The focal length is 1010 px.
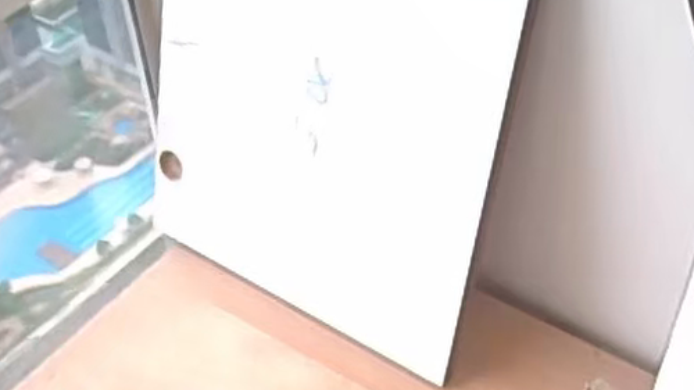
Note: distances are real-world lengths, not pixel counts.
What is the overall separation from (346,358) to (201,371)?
0.143m

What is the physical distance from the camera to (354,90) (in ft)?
3.001

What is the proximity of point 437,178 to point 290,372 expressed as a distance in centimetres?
25.1

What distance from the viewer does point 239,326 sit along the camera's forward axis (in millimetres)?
1038

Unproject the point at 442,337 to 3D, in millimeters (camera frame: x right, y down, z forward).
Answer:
(88, 133, 945)

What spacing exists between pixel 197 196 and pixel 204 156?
0.049 m

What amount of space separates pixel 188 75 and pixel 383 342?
1.105ft

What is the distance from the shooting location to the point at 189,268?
1.105m

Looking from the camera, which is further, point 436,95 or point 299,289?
point 299,289

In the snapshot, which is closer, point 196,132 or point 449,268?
point 449,268

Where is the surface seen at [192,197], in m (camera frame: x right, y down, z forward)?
(-0.168, 0.003, 1.096)

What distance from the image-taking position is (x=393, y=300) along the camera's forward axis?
979mm

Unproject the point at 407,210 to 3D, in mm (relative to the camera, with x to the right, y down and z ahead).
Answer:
(55, 14, 926)

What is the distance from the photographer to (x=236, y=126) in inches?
41.02

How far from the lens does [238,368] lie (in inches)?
39.29

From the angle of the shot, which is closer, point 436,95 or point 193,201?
point 436,95

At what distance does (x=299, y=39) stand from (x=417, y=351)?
31.6 cm

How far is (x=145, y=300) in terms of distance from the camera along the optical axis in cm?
108.5

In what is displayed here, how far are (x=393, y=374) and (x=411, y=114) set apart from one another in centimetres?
26.2

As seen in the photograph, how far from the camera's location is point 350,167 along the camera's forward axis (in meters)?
0.947

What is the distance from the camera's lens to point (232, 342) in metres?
1.023
